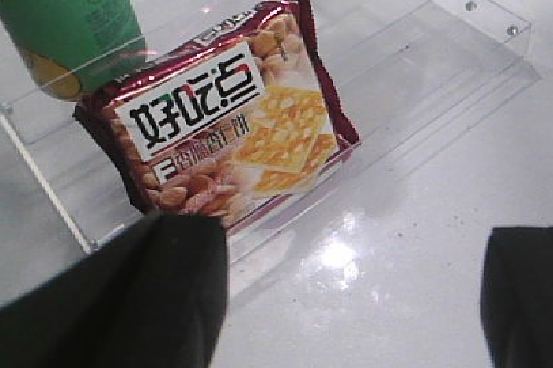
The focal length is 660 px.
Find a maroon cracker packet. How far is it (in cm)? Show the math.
Location: (228, 126)
Opposite edges: (123, 183), (326, 73)
Size in pixels = √((326 − 123)² + (183 − 73)²) = 231 px
Real size ≈ 13.7 cm
Distance from the camera = focal length × real size ÷ size in pixels = 660 × 13.7 ÷ 231 = 39.1 cm
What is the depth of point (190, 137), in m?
0.368
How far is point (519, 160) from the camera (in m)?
0.462
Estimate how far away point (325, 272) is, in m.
0.411
